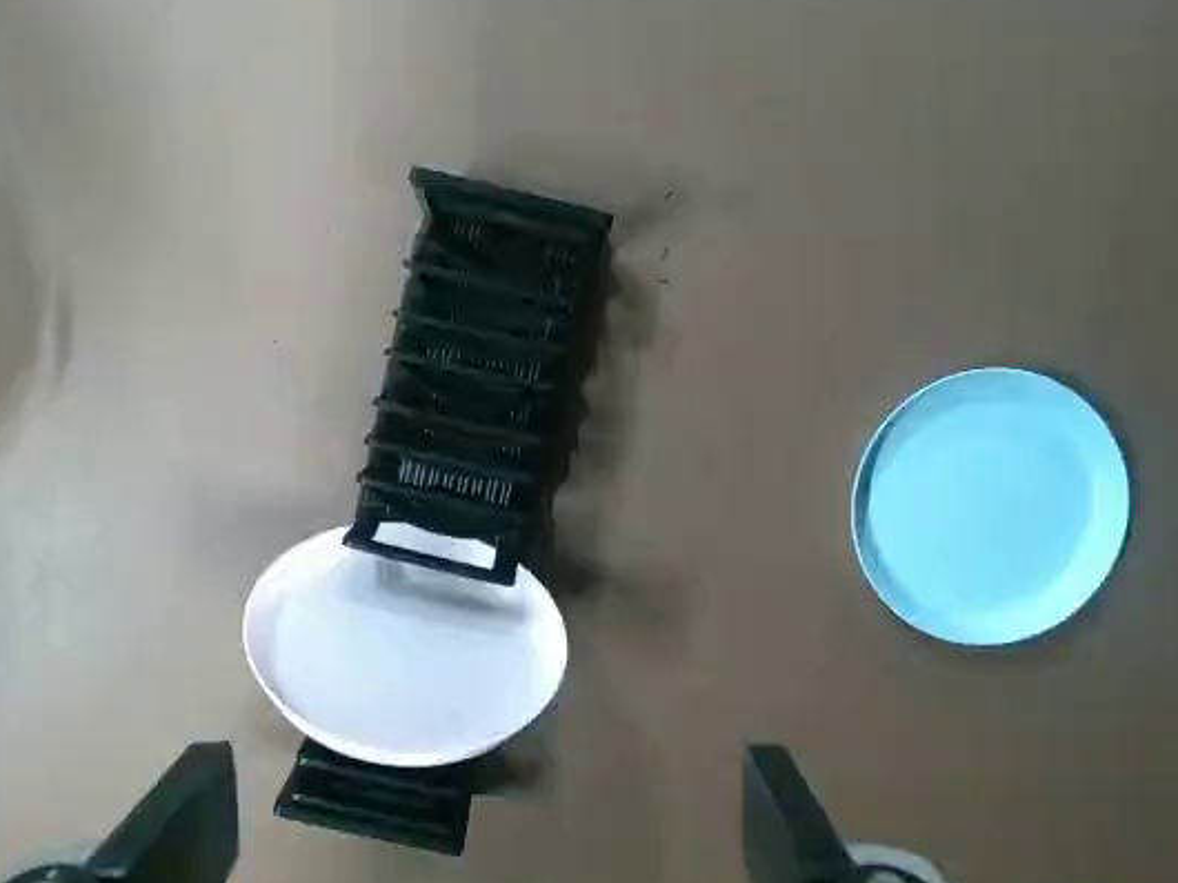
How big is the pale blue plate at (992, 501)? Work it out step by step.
Physical span: about 18.7 cm
Opposite edges: (889, 607), (1090, 406)
Apparent span = sqrt((1090 - 889)^2 + (607 - 406)^2) = 284 px
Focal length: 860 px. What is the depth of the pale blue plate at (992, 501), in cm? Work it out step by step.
Depth = focal length * physical span / apparent span = 860 * 18.7 / 284 = 56.6 cm
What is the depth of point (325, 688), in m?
0.46
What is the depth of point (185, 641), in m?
0.59
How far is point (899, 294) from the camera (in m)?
0.57
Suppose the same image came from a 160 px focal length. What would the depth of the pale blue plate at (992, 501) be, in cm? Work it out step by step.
Depth = focal length * physical span / apparent span = 160 * 18.7 / 284 = 10.5 cm
